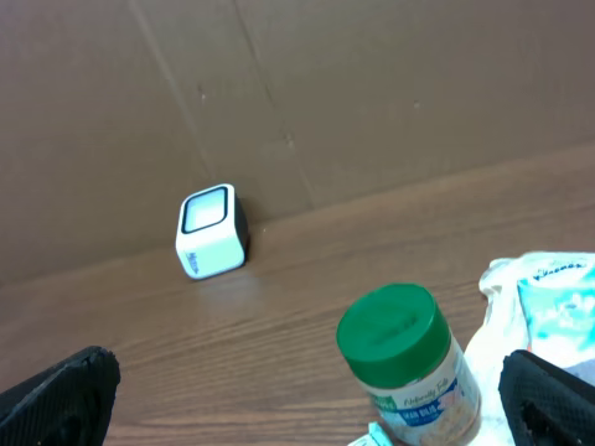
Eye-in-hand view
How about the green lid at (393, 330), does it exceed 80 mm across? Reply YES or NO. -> NO
